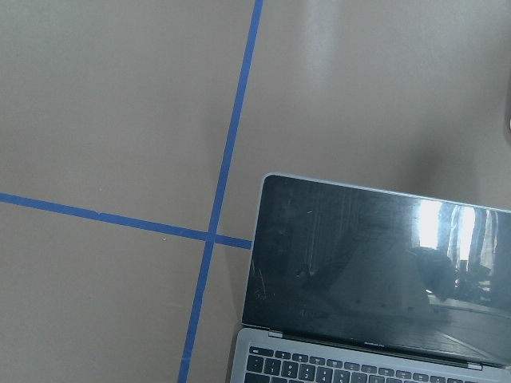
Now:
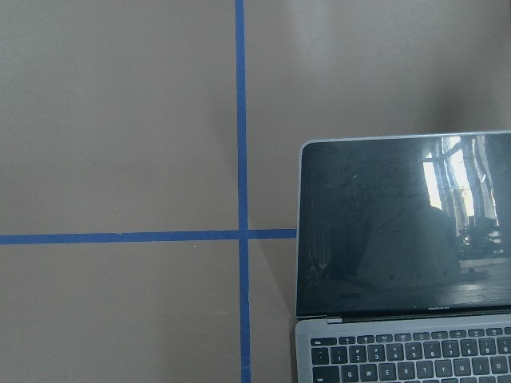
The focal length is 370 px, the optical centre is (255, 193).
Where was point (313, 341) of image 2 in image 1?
[251, 348]
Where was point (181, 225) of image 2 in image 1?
[156, 217]
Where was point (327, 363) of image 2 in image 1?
[260, 372]
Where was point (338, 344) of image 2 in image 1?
[273, 356]
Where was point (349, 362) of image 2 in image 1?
[280, 375]
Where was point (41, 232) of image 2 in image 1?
[28, 196]
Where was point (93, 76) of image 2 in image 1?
[105, 61]
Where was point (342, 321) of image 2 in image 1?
[283, 336]
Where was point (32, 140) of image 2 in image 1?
[37, 109]
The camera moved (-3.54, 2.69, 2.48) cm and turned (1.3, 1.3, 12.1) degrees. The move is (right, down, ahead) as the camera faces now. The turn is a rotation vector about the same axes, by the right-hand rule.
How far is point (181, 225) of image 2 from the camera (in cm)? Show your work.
Same point in image 1: (156, 217)
Lens distortion: small
With the camera's turn undone = (156, 217) rotated by (-1.3, -1.3, -12.1) degrees = (155, 247)
Parallax in x = 155 - 181 = -26 px
Pixels from centre = 155 - 255 = -100 px
Depth = (focal length * move right - pixels from centre * move ahead) / parallax = (370 * (-3.54) - (-100) * 2.48) / (-26) = (-1309.8 - (-248)) / (-26) = -1061.8 / (-26) = 40.8 cm
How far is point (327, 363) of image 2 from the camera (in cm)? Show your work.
Same point in image 1: (260, 372)
Lens distortion: small
With the camera's turn undone = (260, 372) rotated by (-1.3, -1.3, -12.1) degrees = (290, 378)
Parallax in x = 290 - 327 = -37 px
Pixels from centre = 290 - 255 = 35 px
Depth = (focal length * move right - pixels from centre * move ahead) / parallax = (370 * (-3.54) - 35 * 2.48) / (-37) = (-1309.8 - 86.8) / (-37) = -1396.6 / (-37) = 37.7 cm
